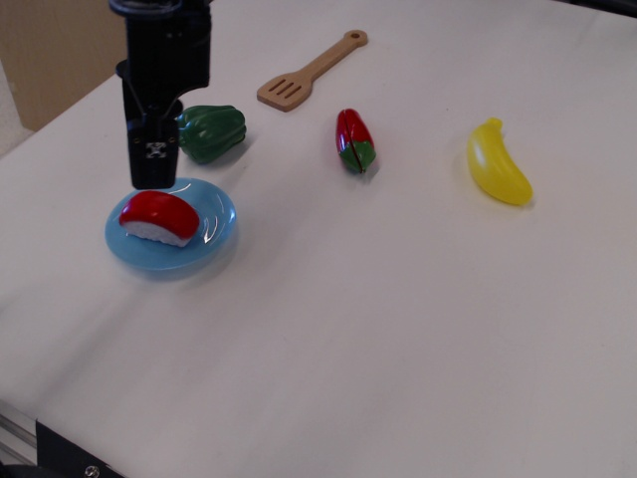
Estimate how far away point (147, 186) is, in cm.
38.2
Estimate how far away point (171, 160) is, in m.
0.374
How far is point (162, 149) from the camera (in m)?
0.346
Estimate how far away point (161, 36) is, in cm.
33.7
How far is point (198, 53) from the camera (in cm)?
35.1
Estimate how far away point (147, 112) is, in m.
0.334
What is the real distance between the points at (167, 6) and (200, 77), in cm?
4.5
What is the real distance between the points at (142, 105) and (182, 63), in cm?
3.6
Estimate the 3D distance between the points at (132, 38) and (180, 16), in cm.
2.9
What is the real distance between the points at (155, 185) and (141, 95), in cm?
6.2
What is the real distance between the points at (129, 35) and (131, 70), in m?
0.021
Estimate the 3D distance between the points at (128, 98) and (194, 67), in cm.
7.2
